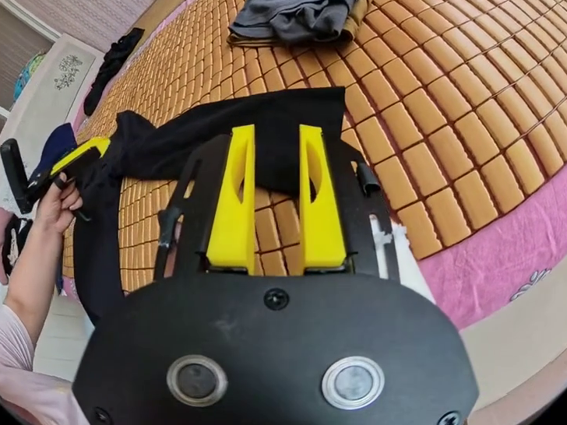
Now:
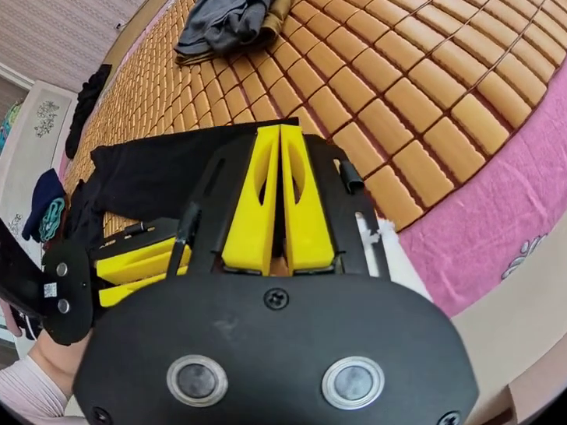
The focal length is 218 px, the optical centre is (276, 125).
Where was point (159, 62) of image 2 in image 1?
[203, 37]
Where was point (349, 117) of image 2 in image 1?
[420, 137]
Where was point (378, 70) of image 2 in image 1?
[450, 99]
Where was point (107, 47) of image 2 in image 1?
[139, 11]
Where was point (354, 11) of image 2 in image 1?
[432, 35]
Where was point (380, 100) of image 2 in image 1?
[450, 128]
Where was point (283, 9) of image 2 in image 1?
[360, 15]
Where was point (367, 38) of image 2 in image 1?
[442, 66]
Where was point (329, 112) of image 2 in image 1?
[401, 128]
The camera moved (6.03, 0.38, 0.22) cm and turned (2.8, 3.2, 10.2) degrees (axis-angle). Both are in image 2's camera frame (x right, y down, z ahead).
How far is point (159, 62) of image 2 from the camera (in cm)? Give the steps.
Match in image 1: (203, 37)
Lens distortion: too large to triangulate
Depth by eye ~ 52.4 cm
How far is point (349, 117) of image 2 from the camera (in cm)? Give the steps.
Match in image 1: (420, 137)
Lens distortion: too large to triangulate
Depth by eye ~ 17.8 cm
